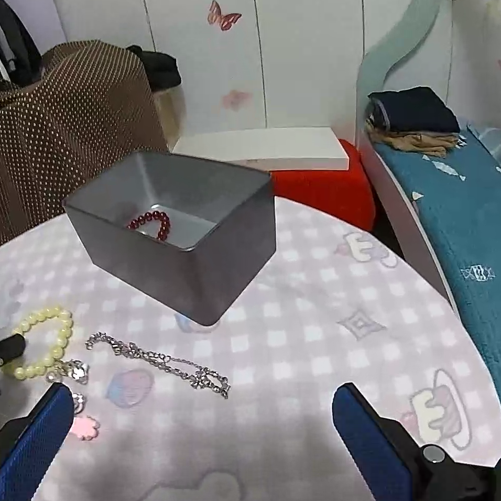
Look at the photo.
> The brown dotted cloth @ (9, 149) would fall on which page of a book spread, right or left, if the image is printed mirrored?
Right
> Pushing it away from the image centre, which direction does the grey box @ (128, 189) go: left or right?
Left
